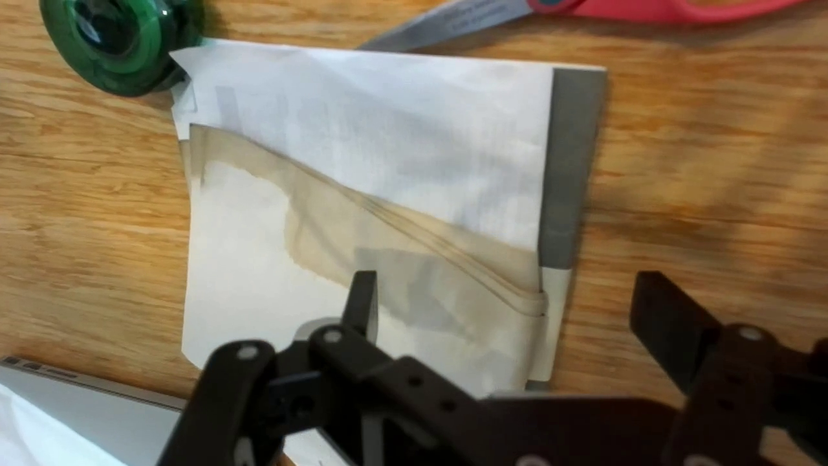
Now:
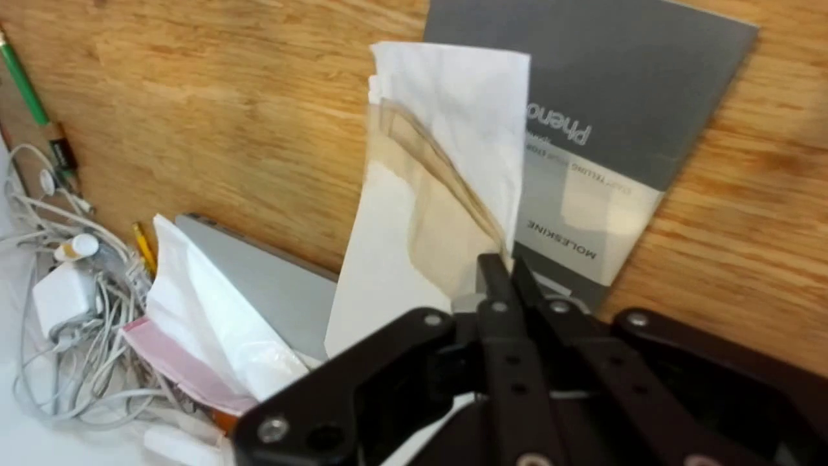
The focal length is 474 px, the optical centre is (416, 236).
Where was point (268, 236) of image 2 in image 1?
[105, 369]
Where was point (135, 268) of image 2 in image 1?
out of view
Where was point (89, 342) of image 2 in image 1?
out of view
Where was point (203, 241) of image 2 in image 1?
[27, 389]
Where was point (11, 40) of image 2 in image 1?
out of view
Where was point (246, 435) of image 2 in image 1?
on the gripper
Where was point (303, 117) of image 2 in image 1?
[100, 237]
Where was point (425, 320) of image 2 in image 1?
on the gripper
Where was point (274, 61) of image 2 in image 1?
[45, 179]
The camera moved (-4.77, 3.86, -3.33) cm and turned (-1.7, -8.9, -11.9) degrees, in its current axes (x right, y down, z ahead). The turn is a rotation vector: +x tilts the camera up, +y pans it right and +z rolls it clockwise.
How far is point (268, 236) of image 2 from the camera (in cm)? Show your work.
In image 1: (105, 369)
Lens distortion: small
Without the rotation = (105, 369) rotated by (1.7, 8.9, 11.9) degrees = (185, 290)
Shift in x = 185 - 268 = -83 px
Pixels from centre = 185 - 416 = -231 px
Depth = (focal length × move right - pixels from centre × move ahead) / shift = (474 × (-4.77) - (-231) × (-3.33)) / (-83) = (-2260.98 - 769.23) / (-83) = -3030.21 / (-83) = 36.5 cm
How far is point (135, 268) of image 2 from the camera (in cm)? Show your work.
In image 1: out of view, so can't triangulate
Estimated depth ≈ 46.6 cm
